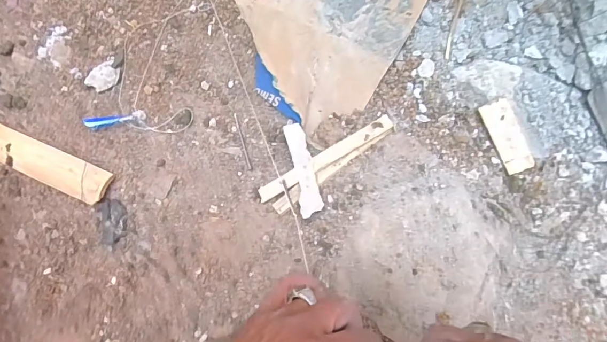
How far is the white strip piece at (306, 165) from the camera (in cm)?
47.2
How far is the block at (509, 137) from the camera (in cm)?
48.8
